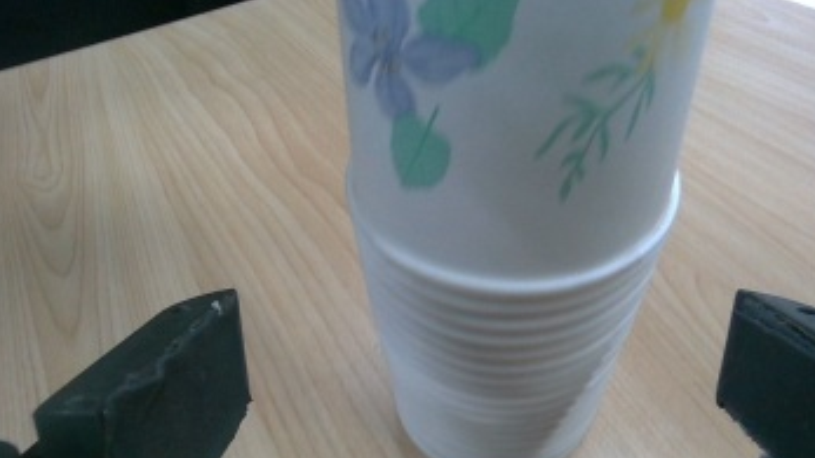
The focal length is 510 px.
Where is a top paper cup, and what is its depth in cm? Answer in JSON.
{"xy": [517, 97], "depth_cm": 7.0}
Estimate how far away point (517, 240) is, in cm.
8.5
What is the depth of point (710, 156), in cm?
26.5
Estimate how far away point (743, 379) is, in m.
0.09
